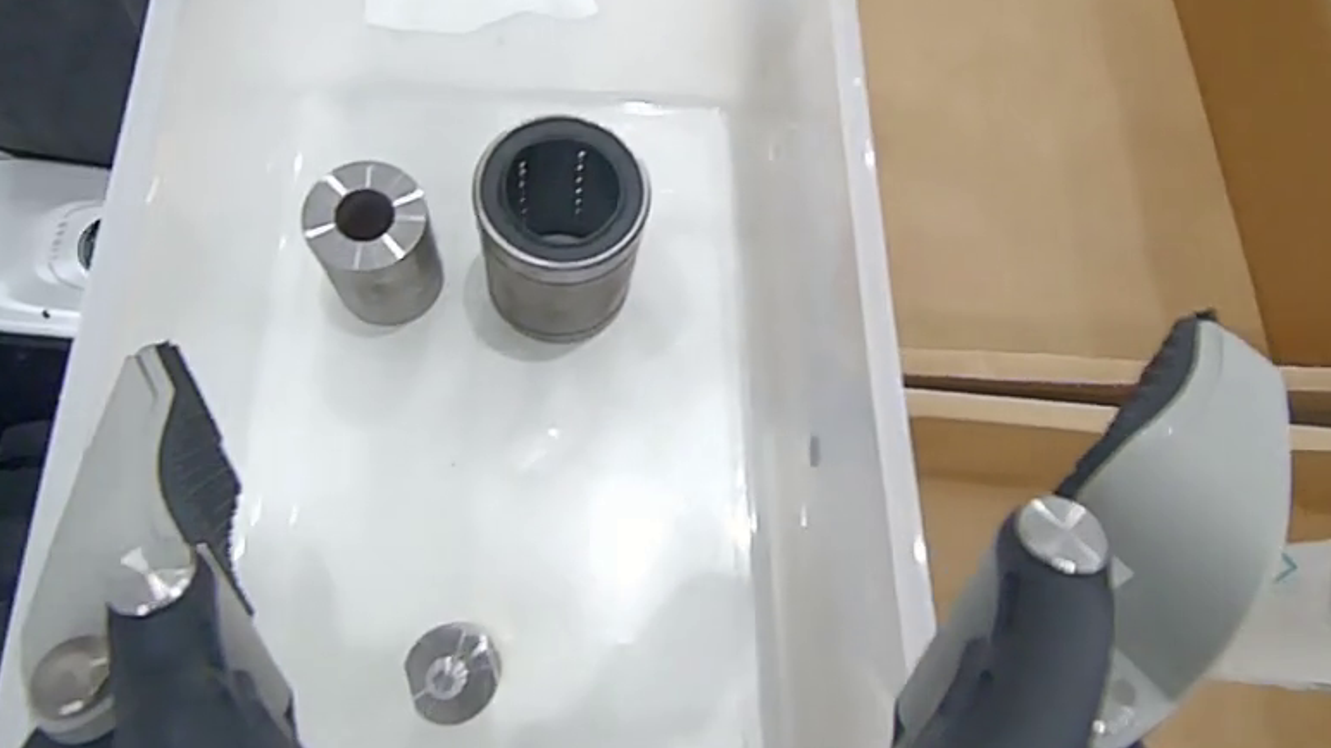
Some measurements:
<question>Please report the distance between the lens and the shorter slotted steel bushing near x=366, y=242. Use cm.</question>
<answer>The shorter slotted steel bushing near x=366, y=242 sits about 25.2 cm away.</answer>
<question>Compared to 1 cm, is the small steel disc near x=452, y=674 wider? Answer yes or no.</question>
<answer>yes</answer>
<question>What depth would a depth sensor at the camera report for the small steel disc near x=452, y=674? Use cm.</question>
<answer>Maybe 21.0 cm.</answer>
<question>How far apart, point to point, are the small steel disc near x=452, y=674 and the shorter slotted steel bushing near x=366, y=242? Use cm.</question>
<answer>Around 12.6 cm, point to point.</answer>
